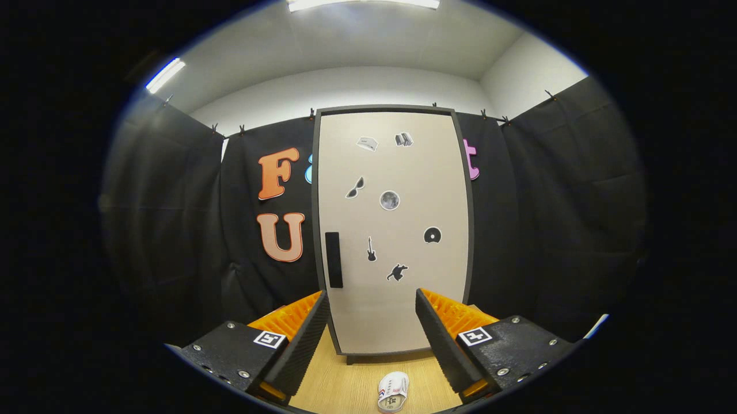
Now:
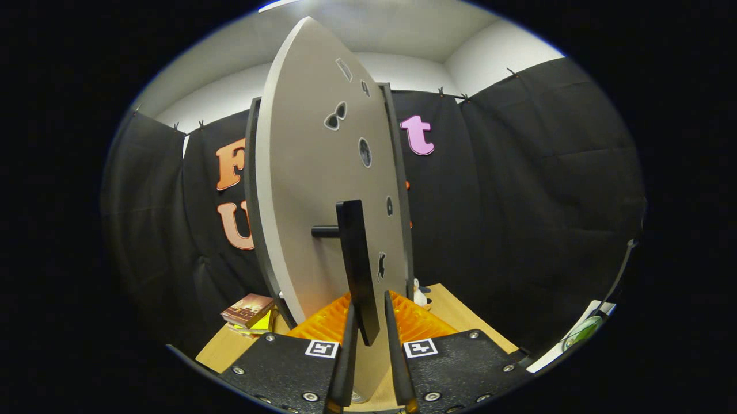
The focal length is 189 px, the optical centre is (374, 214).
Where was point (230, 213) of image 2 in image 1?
[270, 223]
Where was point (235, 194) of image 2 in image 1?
[278, 205]
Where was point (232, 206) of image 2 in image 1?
[274, 217]
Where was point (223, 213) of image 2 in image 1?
[262, 223]
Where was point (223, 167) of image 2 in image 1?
[266, 176]
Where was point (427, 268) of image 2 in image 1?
hidden
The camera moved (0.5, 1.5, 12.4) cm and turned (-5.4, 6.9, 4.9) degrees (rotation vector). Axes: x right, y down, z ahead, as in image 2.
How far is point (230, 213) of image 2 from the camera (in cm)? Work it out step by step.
Match in image 1: (270, 223)
Lens distortion: too large to triangulate
Depth ≈ 73.2 cm
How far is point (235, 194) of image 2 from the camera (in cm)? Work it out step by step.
Match in image 1: (278, 205)
Lens distortion: too large to triangulate
Depth ≈ 73.4 cm
